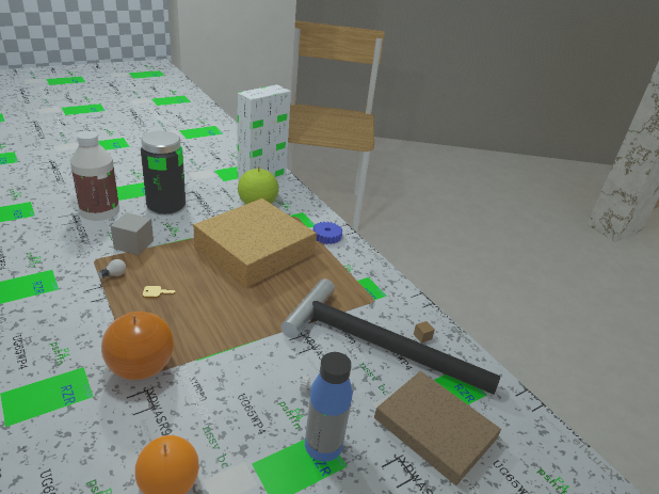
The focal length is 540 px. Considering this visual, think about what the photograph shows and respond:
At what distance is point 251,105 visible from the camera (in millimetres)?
951

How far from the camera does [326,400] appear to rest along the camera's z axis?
52.4 centimetres

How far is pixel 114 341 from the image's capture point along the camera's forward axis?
1.967 ft

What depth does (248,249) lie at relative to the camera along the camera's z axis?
31.73 inches

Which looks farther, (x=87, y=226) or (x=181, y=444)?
(x=87, y=226)

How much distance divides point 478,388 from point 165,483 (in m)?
0.389

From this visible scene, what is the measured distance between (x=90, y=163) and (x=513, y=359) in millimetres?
1677

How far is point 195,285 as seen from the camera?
792mm

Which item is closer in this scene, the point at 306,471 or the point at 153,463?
the point at 153,463

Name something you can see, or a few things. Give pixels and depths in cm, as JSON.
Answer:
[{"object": "gear", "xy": [327, 233], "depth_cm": 91.7}, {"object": "box", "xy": [437, 426], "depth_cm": 60.5}, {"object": "bottle", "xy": [328, 408], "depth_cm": 52.7}]

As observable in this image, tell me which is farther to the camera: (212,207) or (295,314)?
(212,207)

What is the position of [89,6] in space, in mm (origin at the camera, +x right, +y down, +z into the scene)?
(-655, -654, 1468)

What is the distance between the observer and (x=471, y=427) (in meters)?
0.608

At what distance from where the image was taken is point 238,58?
1916 millimetres

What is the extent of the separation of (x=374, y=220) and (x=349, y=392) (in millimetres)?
2235

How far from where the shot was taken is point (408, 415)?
613 mm

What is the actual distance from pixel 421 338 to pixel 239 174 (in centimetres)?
51.4

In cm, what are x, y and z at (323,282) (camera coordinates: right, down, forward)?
(-0.9, 5.1, 78.5)
